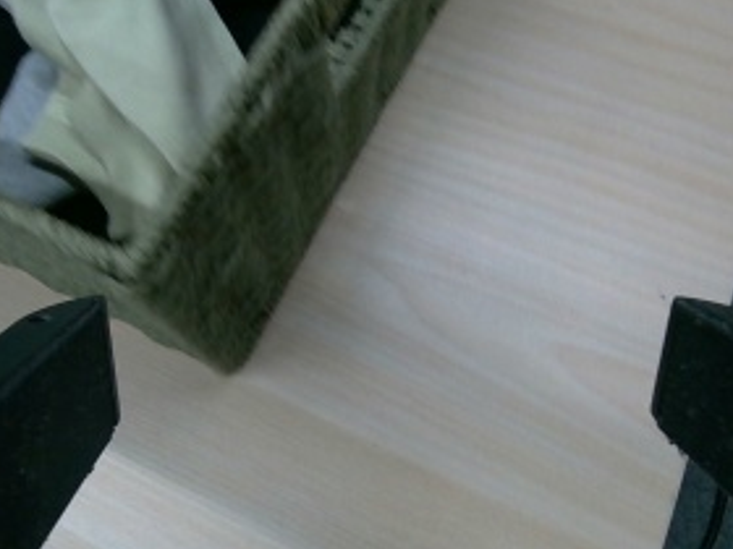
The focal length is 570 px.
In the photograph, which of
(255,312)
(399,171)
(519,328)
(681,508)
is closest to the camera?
(255,312)

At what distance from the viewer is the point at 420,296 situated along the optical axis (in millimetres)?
239

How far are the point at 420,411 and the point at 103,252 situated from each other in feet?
0.47

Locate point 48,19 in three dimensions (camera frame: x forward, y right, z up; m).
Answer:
(0.218, -0.127, 0.102)

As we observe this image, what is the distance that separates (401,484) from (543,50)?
20.9 cm

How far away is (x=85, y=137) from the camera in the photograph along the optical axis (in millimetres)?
229

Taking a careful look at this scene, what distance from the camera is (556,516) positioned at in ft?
0.70

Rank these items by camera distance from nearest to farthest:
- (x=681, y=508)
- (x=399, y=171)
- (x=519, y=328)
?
1. (x=519, y=328)
2. (x=399, y=171)
3. (x=681, y=508)

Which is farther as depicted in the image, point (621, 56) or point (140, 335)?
point (621, 56)

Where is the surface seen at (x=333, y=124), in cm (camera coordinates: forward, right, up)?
(20.3, -1.2, 5.4)

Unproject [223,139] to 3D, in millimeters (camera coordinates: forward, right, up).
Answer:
(132, -34, 32)

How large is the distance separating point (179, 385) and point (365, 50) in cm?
14.8

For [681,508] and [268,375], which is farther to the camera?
[681,508]

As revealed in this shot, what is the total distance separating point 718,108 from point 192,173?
24.9cm

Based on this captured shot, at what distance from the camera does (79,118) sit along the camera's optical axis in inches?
9.01

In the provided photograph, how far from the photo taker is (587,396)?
0.23 m

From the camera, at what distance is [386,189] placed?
254mm

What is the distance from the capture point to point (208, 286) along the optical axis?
160 millimetres

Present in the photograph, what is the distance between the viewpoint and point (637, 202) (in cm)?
25.2

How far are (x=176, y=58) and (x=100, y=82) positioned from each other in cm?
3.1

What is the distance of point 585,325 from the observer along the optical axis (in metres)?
0.23

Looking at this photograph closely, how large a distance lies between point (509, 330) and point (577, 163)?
8.4 cm

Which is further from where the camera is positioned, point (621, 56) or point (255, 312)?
point (621, 56)
